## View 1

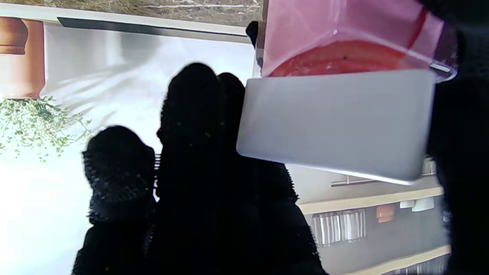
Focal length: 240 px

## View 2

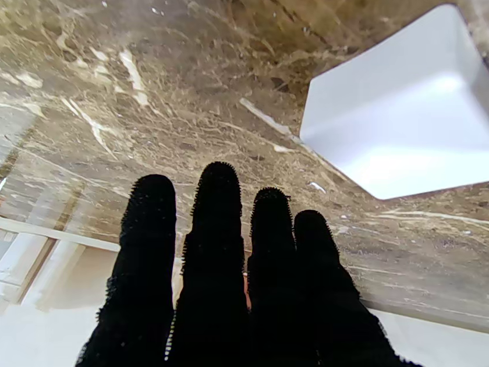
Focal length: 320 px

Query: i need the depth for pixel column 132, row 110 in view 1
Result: Approximately 52.7 centimetres.
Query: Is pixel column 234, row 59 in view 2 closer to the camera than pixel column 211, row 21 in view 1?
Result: Yes.
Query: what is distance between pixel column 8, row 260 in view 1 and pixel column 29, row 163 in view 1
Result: Approximately 19.7 centimetres.
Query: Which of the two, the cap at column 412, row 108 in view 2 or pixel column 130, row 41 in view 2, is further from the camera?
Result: Pixel column 130, row 41 in view 2.
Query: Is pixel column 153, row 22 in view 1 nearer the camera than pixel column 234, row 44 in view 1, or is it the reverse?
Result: Pixel column 153, row 22 in view 1.
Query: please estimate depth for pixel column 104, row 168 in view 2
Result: Approximately 29.1 centimetres.
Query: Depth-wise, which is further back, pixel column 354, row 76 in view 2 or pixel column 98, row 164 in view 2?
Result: Pixel column 98, row 164 in view 2.
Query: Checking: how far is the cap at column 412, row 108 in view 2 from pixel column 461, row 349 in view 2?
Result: Approximately 66.8 centimetres.
